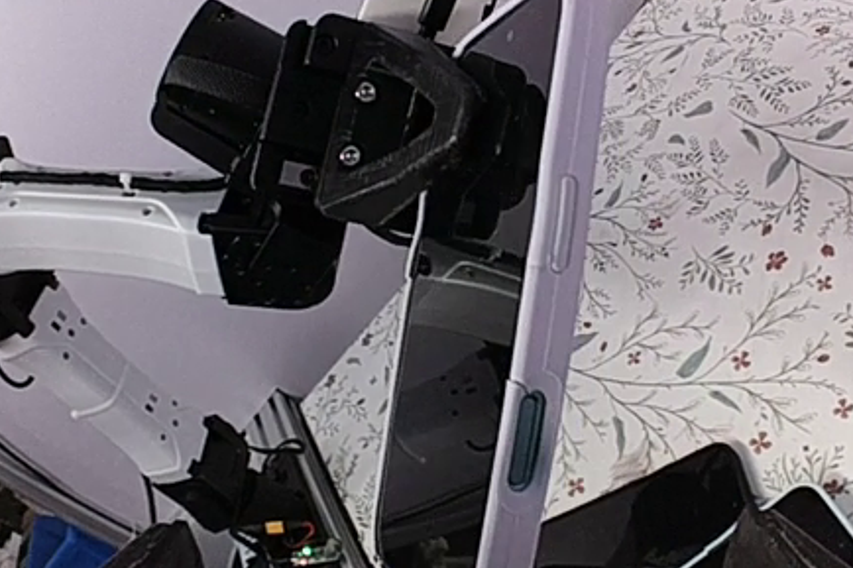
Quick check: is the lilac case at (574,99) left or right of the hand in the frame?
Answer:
right
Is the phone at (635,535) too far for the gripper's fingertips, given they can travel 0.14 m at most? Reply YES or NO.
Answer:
YES
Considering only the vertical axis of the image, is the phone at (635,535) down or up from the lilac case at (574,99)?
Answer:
down
